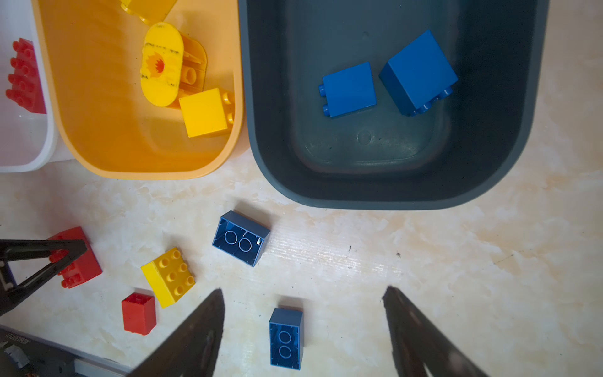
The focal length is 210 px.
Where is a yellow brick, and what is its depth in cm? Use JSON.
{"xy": [166, 272], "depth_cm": 22.5}
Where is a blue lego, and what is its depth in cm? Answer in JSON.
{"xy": [417, 76], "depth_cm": 14.8}
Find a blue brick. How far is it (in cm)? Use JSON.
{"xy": [239, 238], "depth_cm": 21.1}
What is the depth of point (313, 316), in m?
0.230
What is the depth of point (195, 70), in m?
0.198
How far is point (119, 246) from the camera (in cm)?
26.5
